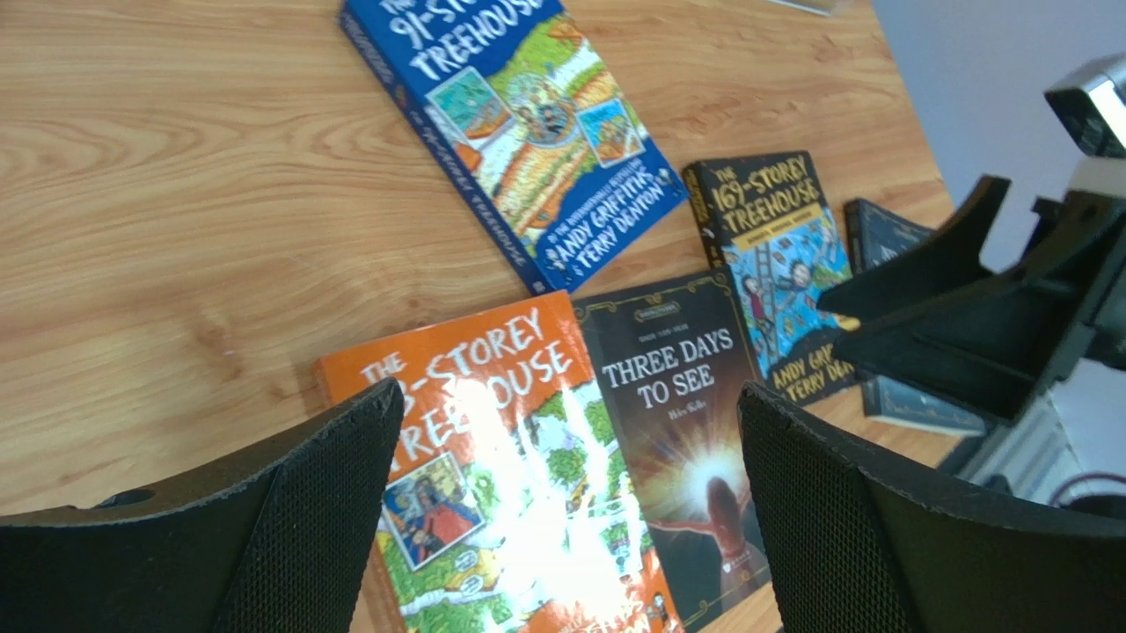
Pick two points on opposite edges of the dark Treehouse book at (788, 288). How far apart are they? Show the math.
Real size ~ 19.5 cm
Endpoints: (743, 158), (826, 396)
Size in pixels = sqrt((826 - 743)**2 + (396 - 158)**2) = 252 px
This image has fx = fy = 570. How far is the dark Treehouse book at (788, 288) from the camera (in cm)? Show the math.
Depth = focal length * real size / size in pixels = 570 * 19.5 / 252 = 44.1 cm
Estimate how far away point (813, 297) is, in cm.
45.1
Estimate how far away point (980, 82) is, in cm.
65.5
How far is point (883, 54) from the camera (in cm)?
68.3
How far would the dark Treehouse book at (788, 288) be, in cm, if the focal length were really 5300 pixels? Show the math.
Depth = focal length * real size / size in pixels = 5300 * 19.5 / 252 = 410.1 cm
